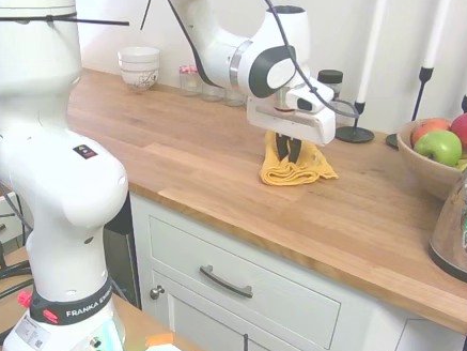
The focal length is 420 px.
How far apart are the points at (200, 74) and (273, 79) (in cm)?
15.3
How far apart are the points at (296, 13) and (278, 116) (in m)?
0.21
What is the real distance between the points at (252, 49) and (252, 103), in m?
0.20
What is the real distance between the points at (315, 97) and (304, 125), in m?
0.07
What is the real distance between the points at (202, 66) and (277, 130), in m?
0.22
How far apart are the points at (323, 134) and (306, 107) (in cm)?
6.5
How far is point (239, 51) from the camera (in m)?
0.72
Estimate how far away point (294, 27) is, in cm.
71.8
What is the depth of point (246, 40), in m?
0.73
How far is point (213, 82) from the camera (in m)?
0.79
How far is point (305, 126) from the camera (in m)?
0.84
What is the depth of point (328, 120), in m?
0.80
